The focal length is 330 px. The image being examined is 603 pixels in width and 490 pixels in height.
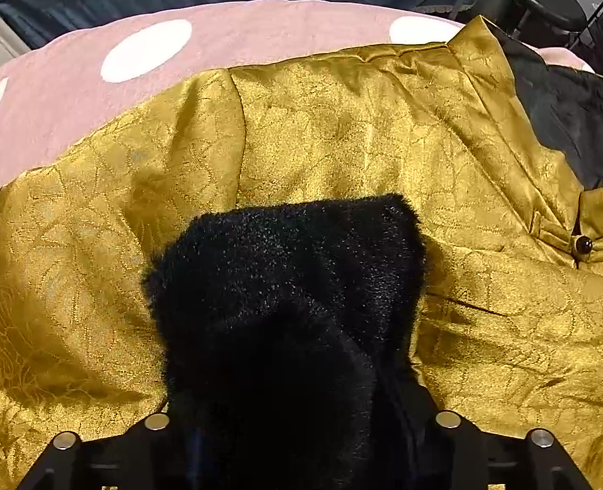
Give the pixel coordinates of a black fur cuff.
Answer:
[287,299]

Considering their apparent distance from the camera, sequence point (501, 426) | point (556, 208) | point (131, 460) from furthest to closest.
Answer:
point (556, 208) > point (501, 426) > point (131, 460)

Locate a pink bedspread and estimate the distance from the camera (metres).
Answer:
(224, 39), 0.171 metres

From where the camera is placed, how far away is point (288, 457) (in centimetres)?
6.3

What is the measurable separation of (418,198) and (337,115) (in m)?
0.055

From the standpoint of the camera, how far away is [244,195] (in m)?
0.143

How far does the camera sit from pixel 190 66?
0.167 meters

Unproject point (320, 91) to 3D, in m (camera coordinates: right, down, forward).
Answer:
(0.009, -0.077, 0.154)

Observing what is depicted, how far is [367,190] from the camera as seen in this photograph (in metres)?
0.144

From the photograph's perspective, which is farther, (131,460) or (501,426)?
(501,426)

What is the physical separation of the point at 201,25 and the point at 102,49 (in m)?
0.082

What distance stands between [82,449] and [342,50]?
0.208m

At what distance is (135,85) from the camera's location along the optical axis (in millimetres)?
167

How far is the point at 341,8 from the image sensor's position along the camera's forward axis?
0.578 feet

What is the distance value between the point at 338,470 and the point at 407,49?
20.4cm

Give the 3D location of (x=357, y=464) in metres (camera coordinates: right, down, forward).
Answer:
(0.013, 0.050, 0.063)

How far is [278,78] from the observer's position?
15.7 cm

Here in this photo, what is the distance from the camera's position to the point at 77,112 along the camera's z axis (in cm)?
16.6

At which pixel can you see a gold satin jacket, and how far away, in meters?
[358, 135], 0.150 meters

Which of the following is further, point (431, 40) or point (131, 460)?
point (431, 40)
